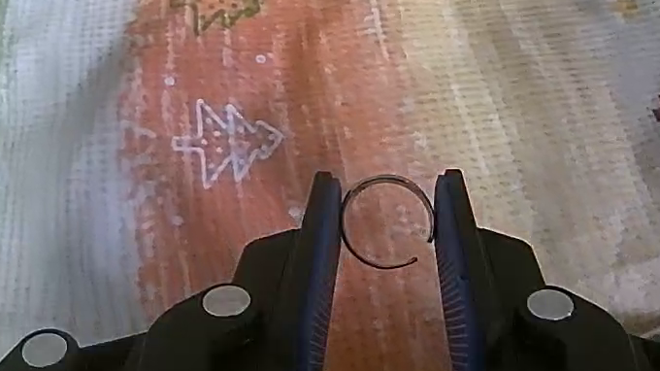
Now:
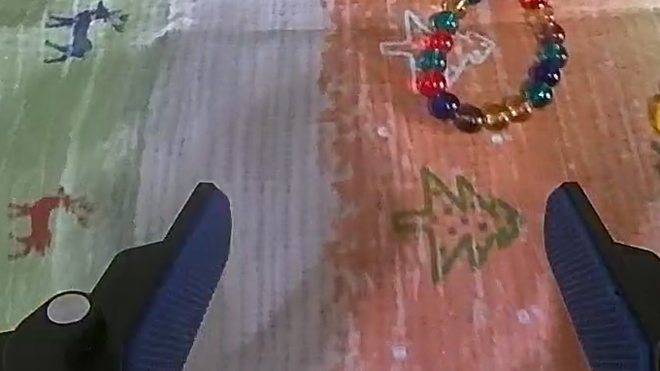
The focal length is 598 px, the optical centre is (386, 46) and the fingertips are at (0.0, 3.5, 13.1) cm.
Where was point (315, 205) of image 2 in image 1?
[122, 1]
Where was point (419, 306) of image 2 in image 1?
[184, 51]
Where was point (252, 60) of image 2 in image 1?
out of view
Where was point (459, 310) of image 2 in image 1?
[213, 54]
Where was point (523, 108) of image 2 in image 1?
out of view
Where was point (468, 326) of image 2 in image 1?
[219, 65]
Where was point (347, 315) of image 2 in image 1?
[135, 58]
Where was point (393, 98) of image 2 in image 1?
out of view
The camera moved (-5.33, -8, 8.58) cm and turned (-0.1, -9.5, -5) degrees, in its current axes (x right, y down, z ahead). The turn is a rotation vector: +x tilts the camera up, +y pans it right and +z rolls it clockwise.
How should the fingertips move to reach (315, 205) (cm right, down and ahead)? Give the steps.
Same point in image 1: (122, 1)
Lens distortion: large, but it mostly cancels out here
Without the rotation = (122, 1) rotated by (0.1, 9.5, 5) degrees = (238, -15)
Disparity in y = -15 - 205 = -220 px
Pixels from centre = -15 - 46 = -61 px
Depth = (focal length · move down - pixels from centre · move ahead) / disparity = (598 · (-8) - (-61) · 8.58) / (-220) = (-4784 - (-523.38)) / (-220) = -4260.62 / (-220) = 19.4 cm
Right of the camera ≈ -2.4 cm
Down from the camera ≈ 5.3 cm
Offset = (right, down, depth) - fingertips = (-2.4, 5.3, 19.4) - (0.0, 3.5, 13.1) = (-2.4, 1.8, 6.3) cm
Is that point where the fingertips would close? no
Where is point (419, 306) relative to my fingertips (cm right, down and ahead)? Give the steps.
Same point in image 1: (184, 51)
Lens distortion: large, but it mostly cancels out here
Without the rotation = (184, 51) rotated by (0.1, 9.5, 5) degrees = (290, 37)
Disparity in y = 37 - 306 = -269 px
Pixels from centre = 37 - 46 = -9 px
Depth = (focal length · move down - pixels from centre · move ahead) / disparity = (598 · (-8) - (-9) · 8.58) / (-269) = (-4784 - (-77.22)) / (-269) = -4706.78 / (-269) = 17.5 cm
Right of the camera ≈ 1.0 cm
Down from the camera ≈ 8.1 cm
Offset = (right, down, depth) - fingertips = (1.0, 8.1, 17.5) - (0.0, 3.5, 13.1) = (1.0, 4.6, 4.4) cm
Is that point where the fingertips would close? no
